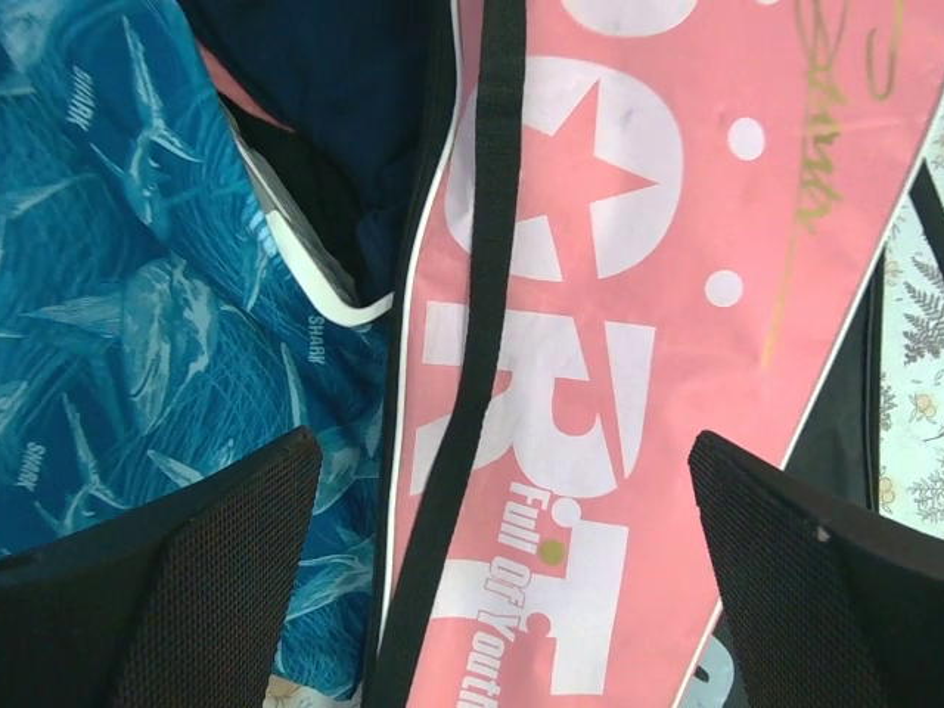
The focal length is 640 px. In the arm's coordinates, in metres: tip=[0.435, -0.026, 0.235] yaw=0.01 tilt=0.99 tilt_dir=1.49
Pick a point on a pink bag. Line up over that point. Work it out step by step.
Pink bag: pixel (727, 117)
Going straight down, the gripper lands at: (468, 436)
Error right in the picture ≈ 0.104 m
Error up in the picture ≈ 0.132 m
Picture right, in the arm's axes = (cos(yaw), sin(yaw)) = (cos(0.01), sin(0.01)) = (1.000, 0.010)
Picture up, in the arm's axes = (-sin(yaw), cos(yaw)) = (-0.010, 1.000)
Move = error right × picture right + error up × picture up = 0.104 × (1.000, 0.010) + 0.132 × (-0.010, 1.000) = (0.103, 0.133) m
Goal = tip + move = (0.435, -0.026) + (0.103, 0.133) = (0.538, 0.107) m
Distance to move = √(0.103² + 0.133²) = 0.168 m
Lined up before moving (within 0.02 m)? 0.168 ≥ 0.02, so no
